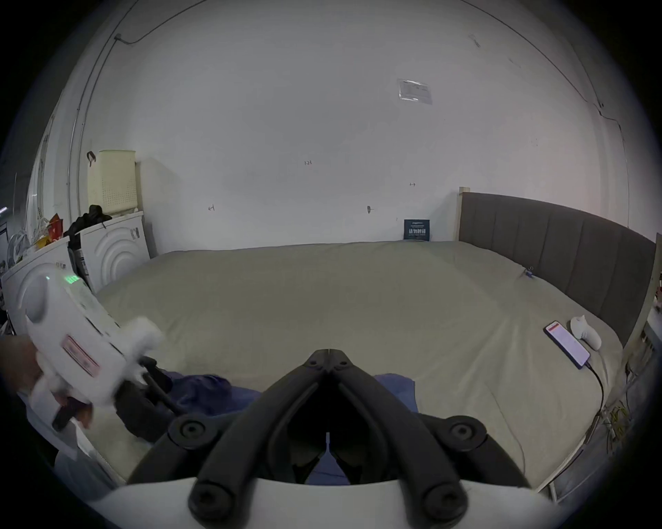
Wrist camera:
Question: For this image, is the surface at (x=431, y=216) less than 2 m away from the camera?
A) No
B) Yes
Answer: B

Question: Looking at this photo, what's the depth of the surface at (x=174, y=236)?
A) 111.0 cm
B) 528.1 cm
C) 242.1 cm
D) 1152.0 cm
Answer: A

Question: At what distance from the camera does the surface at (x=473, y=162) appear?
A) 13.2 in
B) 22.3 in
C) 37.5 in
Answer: C

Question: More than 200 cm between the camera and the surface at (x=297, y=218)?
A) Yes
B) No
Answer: B

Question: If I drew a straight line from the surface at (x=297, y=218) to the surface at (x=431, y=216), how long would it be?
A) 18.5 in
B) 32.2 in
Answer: B

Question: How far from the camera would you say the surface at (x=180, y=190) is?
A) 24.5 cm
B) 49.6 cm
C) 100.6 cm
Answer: C

